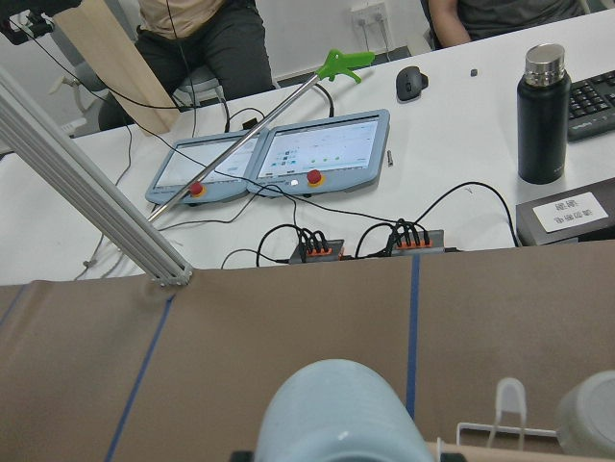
Q: How far away does the point at (258, 111) sit from the point where this was shot?
A: 122.6 cm
Q: What is the depth value of the point at (145, 155)?
A: 130.8 cm
Q: How far from the camera would you say the point at (136, 311) is?
A: 75.2 cm
Q: i need the depth for the point at (288, 166)
A: 98.2 cm
